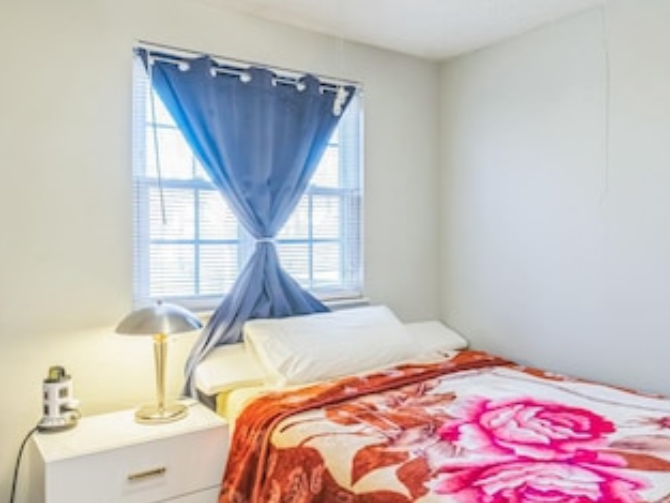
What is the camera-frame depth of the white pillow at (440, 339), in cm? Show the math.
Opposite edges: (404, 324), (468, 347)
Real size parallel to the image plane: about 39.2 cm
Size in the image = sqrt((468 - 404)^2 + (347 - 324)^2) = 68 px
Focal length: about 580 px
Depth = focal length * real size / size in the image = 580 * 39.2 / 68 = 334.4 cm
